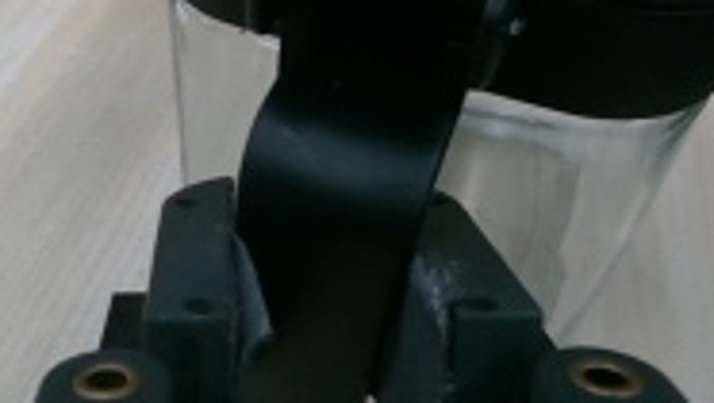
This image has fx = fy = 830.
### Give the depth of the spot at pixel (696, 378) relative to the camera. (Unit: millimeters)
The depth is 160 mm.

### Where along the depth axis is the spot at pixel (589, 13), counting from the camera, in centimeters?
Estimated at 7.4 cm.

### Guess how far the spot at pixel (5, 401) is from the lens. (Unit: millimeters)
Estimated at 139 mm.

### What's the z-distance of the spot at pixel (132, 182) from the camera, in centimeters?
Maybe 17.5 cm.

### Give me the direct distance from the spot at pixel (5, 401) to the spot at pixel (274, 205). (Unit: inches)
My estimate is 3.6 in.

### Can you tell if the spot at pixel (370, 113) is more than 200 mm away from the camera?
No

